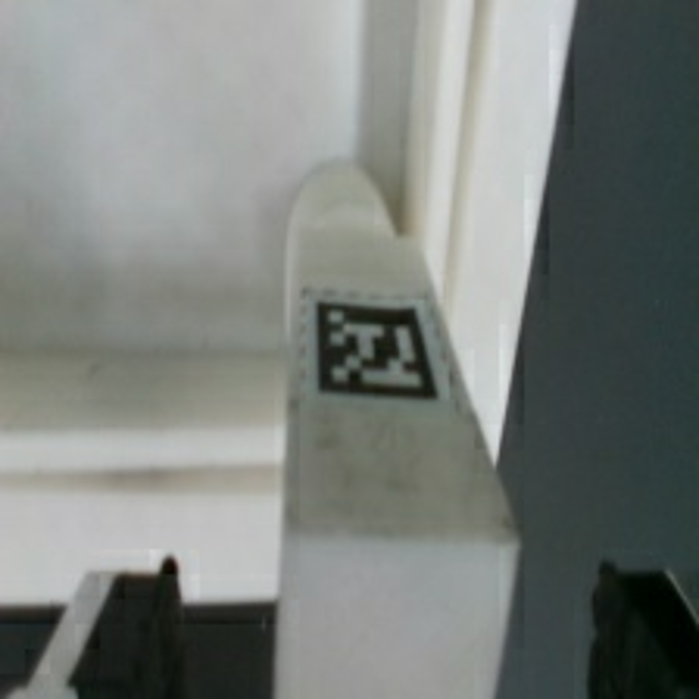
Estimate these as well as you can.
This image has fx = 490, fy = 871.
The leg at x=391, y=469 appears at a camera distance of 2.9 inches.
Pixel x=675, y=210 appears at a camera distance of 6.8 inches.
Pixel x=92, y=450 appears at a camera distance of 5.2 inches.
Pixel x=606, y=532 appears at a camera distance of 8.2 inches.
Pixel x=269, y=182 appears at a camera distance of 5.8 inches.
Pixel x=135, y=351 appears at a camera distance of 6.0 inches.
